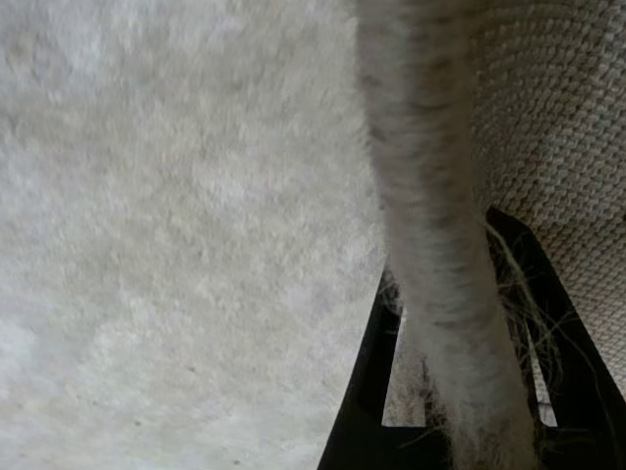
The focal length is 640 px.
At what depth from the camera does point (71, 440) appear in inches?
21.10

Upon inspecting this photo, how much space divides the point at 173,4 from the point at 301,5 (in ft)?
0.157

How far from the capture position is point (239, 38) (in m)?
0.259

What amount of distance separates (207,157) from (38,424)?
12.73 inches

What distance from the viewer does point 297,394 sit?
439 mm

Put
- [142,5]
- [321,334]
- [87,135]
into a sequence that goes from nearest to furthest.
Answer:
[142,5] → [87,135] → [321,334]

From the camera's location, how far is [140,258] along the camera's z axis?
1.190 ft

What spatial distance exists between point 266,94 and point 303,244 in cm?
8.8

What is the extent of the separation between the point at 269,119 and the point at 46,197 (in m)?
0.129

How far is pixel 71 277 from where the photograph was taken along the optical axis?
385mm

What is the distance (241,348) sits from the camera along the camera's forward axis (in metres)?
0.410

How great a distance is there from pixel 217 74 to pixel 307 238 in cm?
9.7

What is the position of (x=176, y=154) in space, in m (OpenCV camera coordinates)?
(-0.061, -0.036, 0.307)

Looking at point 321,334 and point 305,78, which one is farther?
point 321,334

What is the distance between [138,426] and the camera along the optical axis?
0.502 metres

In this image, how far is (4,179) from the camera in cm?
33.5

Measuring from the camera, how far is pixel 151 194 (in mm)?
327

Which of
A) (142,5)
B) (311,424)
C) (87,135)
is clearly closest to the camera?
(142,5)

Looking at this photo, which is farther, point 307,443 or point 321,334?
point 307,443

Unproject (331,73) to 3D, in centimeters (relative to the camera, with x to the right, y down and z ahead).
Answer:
(0.8, -6.5, 26.3)

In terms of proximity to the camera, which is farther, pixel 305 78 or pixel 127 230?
pixel 127 230

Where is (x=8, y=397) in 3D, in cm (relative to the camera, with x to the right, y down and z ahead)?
(-21.9, 11.9, 49.7)

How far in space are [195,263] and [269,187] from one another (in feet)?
0.242
